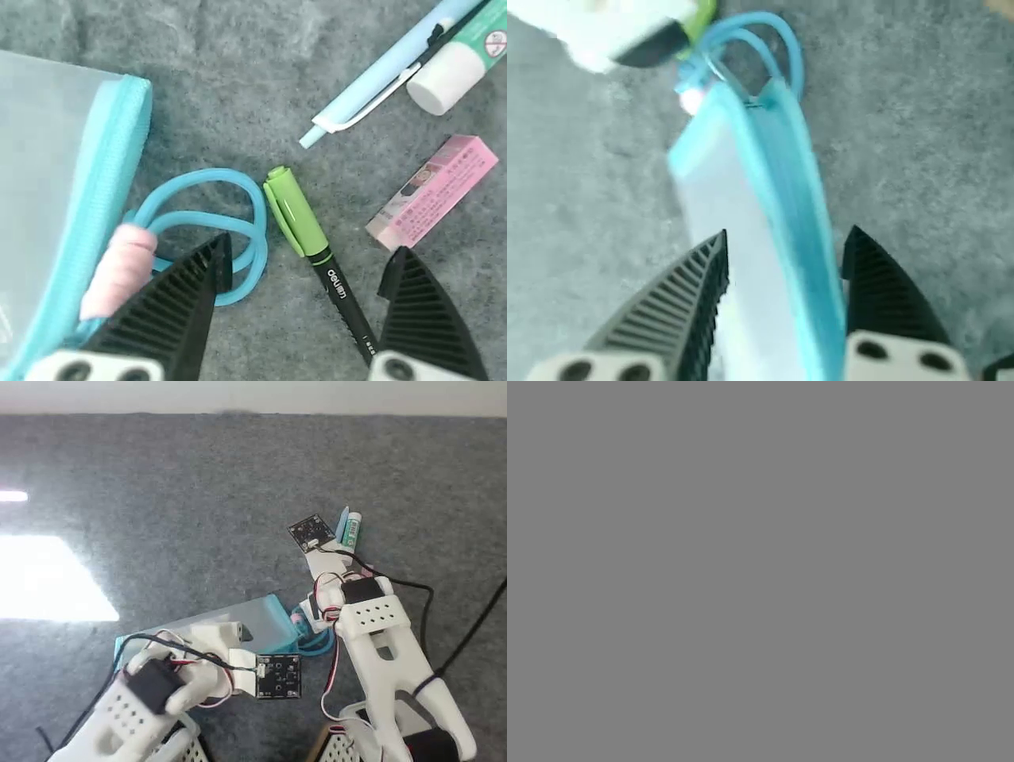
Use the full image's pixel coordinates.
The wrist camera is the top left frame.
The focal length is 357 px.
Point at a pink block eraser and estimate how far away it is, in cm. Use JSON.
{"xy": [432, 191], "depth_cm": 14.8}
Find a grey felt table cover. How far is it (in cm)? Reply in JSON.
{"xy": [238, 47], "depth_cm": 14.6}
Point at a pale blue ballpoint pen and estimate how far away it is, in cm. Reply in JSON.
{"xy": [380, 87], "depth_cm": 14.6}
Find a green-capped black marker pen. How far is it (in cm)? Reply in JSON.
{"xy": [304, 231], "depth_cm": 15.2}
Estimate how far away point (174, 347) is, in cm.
8.2
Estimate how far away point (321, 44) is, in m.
0.148
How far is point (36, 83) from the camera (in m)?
0.140
